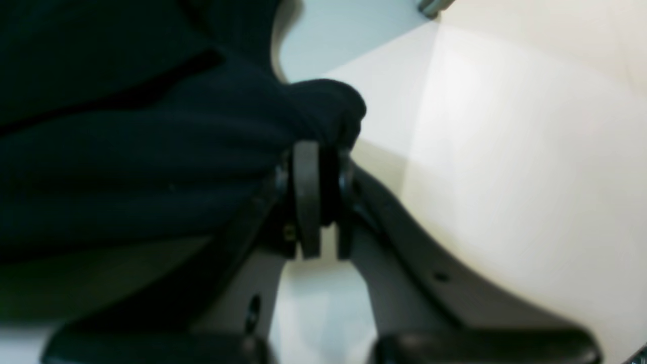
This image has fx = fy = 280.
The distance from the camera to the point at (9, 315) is 15 cm.
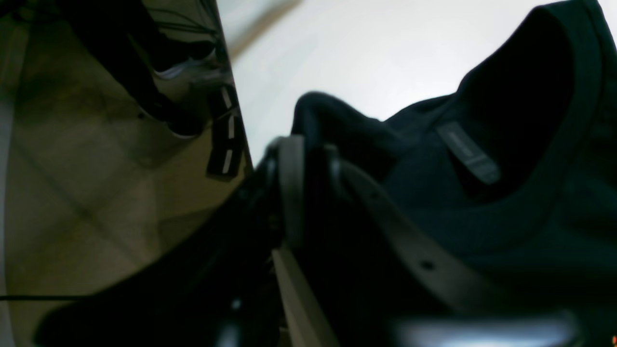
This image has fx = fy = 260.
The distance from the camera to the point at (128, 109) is 110 cm.
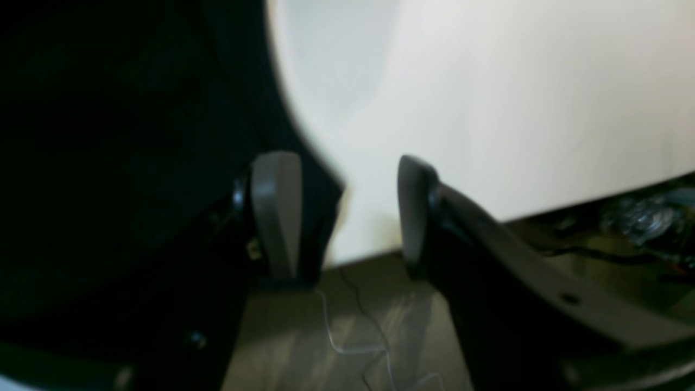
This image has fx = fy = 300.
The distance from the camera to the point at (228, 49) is 16 cm.
